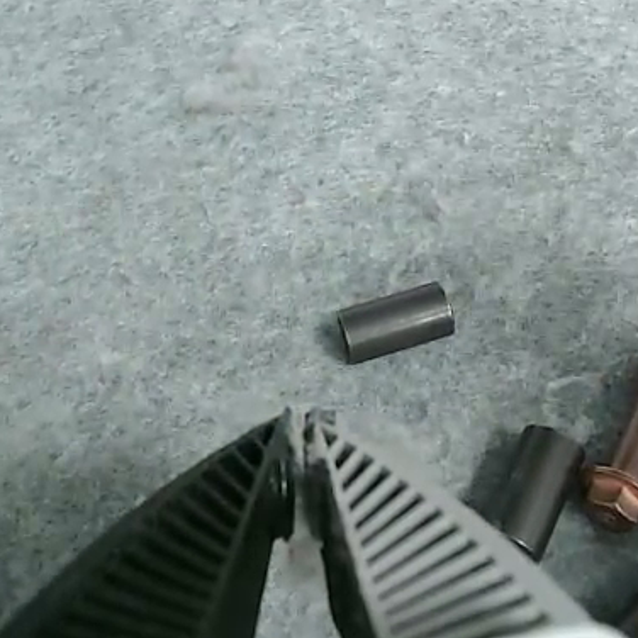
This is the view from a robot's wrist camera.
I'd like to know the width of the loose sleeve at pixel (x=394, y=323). The width across the loose sleeve at pixel (x=394, y=323) works out to 0.017 m.
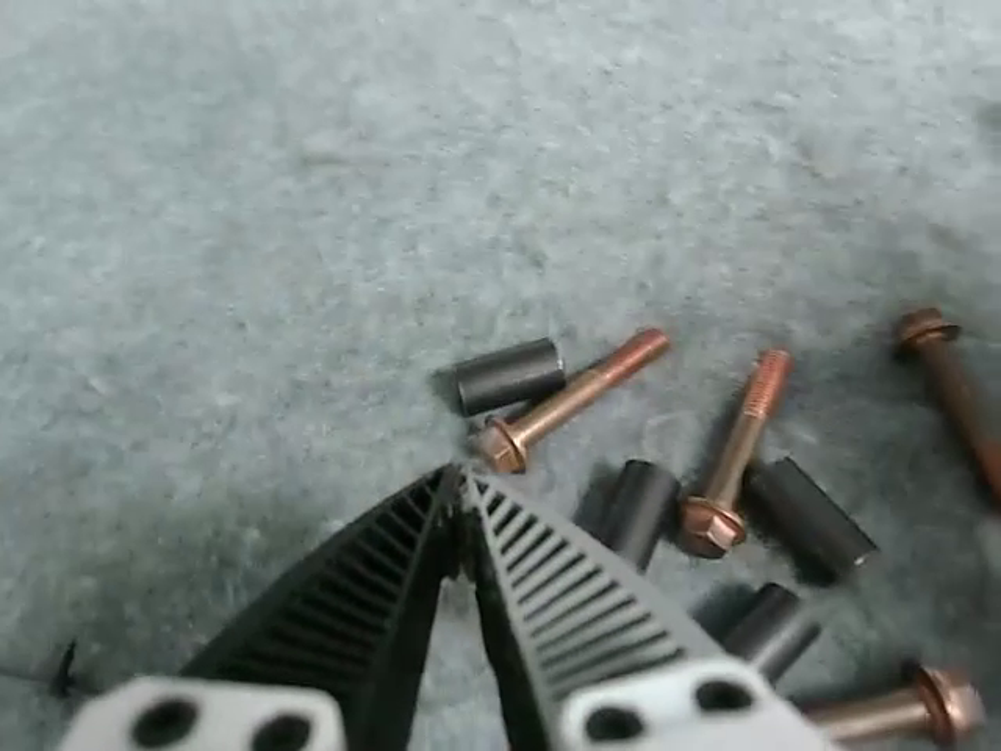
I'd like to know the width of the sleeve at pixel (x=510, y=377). The width across the sleeve at pixel (x=510, y=377) works out to 0.017 m.
